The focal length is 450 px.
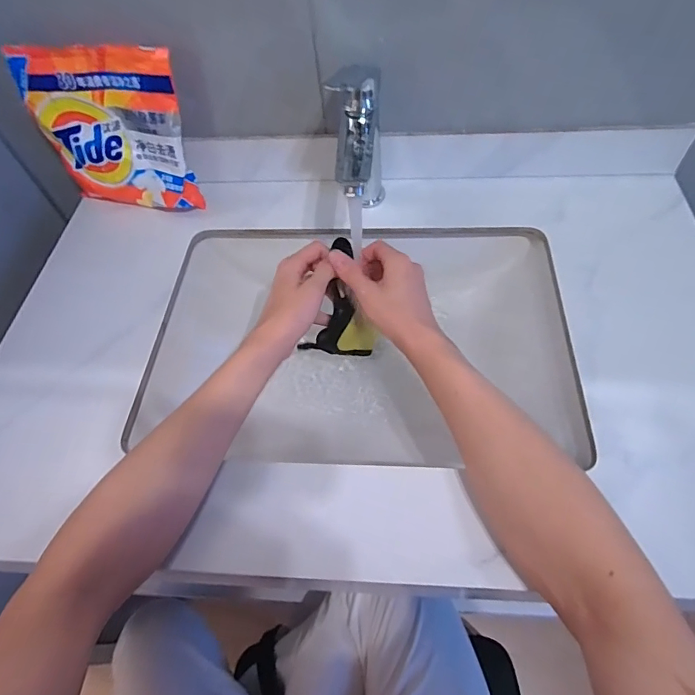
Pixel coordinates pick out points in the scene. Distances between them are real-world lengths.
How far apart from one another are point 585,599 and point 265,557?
24.1cm

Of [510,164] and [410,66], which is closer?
[410,66]

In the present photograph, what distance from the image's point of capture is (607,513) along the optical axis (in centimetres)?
31.2

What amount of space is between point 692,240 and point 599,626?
0.45 meters

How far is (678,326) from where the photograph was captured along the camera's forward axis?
45.4 centimetres

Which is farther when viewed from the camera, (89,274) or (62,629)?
(89,274)

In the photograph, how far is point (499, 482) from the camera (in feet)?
1.12

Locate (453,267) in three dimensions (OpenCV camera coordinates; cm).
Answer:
(14.8, -11.1, 62.1)

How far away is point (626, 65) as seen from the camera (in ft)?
1.60

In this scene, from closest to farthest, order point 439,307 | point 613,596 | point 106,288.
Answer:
point 613,596 < point 106,288 < point 439,307

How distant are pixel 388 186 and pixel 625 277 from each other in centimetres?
30.4

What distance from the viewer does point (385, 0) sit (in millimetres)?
455

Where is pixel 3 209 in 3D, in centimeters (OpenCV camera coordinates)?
(-46.5, -18.7, 62.4)

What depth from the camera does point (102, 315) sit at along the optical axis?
519mm

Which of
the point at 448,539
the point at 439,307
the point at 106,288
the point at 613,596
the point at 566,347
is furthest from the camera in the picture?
the point at 439,307

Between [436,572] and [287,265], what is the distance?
1.063ft

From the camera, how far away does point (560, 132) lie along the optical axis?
0.55m

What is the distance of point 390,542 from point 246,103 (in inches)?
20.76

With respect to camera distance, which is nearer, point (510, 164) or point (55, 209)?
point (510, 164)

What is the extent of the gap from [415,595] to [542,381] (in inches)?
12.62

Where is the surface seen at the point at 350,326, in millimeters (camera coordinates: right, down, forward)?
(4, -26, 525)

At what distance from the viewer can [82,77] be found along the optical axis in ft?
1.66

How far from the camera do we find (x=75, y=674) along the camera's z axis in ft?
0.96
